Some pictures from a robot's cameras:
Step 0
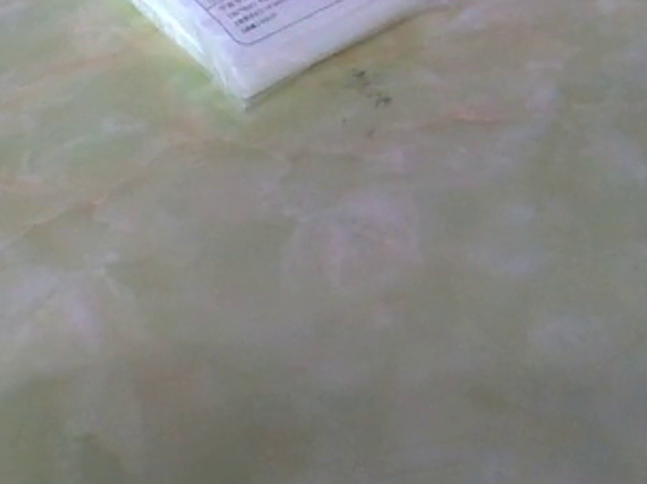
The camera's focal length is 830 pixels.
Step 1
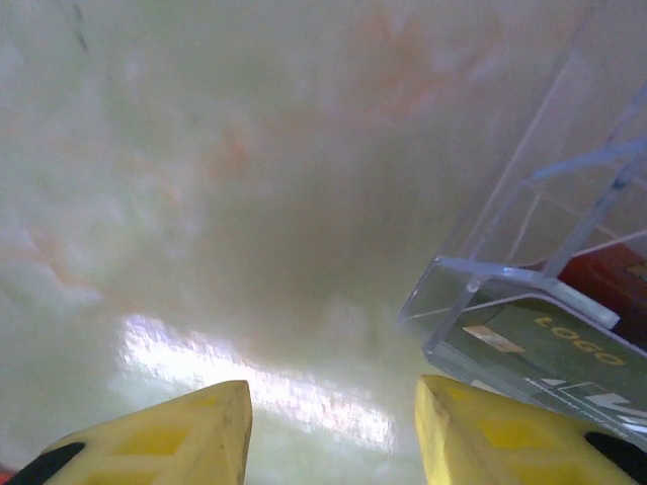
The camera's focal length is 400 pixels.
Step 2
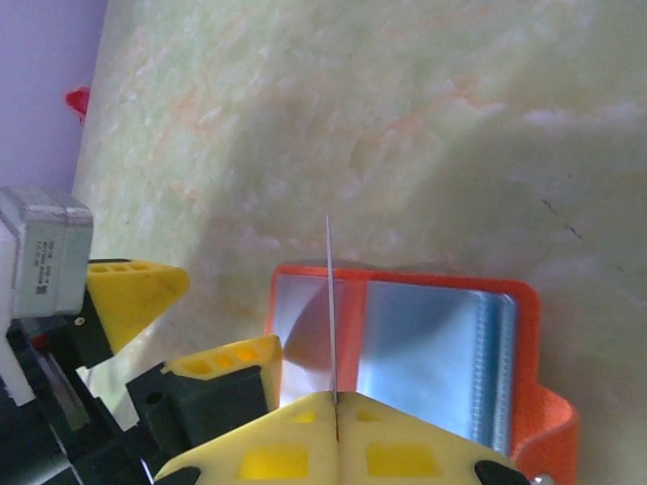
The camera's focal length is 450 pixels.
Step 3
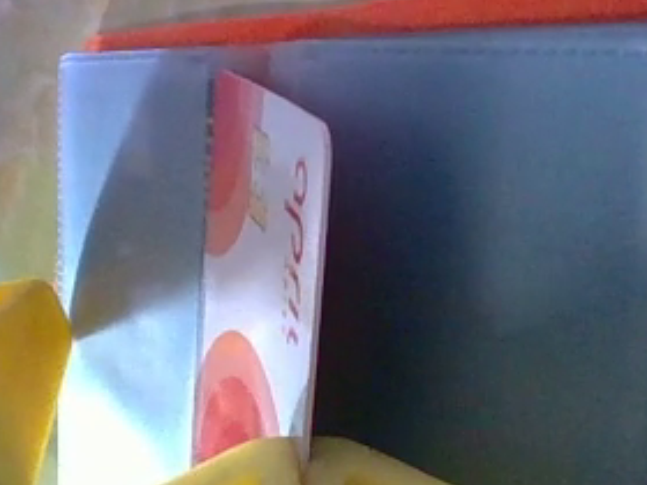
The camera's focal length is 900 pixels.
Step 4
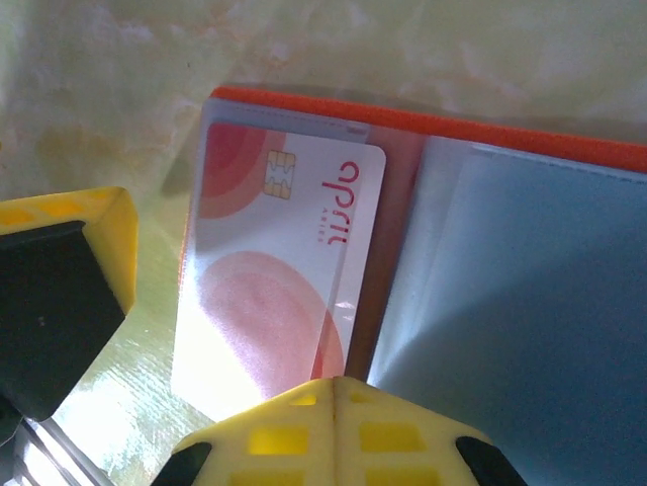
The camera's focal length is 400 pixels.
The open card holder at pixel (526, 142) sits 3.1 inches from the camera.
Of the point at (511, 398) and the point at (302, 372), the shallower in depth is the point at (511, 398).
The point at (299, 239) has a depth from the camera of 4.1 inches.
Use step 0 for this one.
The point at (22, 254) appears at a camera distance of 8.0 inches.
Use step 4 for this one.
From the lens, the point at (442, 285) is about 3.5 inches away.
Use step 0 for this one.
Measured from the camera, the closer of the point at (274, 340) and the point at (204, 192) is the point at (274, 340).
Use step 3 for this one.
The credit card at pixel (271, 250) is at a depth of 4.4 inches.
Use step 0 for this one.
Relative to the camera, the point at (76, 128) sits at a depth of 9.1 inches.
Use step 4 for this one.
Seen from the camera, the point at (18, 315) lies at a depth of 3.6 inches.
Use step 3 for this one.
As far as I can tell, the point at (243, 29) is 5.3 inches from the camera.
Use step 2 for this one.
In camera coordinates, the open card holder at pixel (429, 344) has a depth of 6.8 inches.
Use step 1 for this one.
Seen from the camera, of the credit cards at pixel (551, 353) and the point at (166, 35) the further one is the point at (166, 35).
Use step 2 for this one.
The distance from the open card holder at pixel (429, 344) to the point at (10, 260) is 6.1 inches.
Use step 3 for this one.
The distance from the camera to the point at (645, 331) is 3.3 inches.
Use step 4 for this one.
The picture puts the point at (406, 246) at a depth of 3.6 inches.
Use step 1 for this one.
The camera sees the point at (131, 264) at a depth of 4.5 inches.
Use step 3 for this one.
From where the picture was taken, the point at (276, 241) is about 4.3 inches away.
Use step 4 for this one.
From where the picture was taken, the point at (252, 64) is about 4.4 inches away.
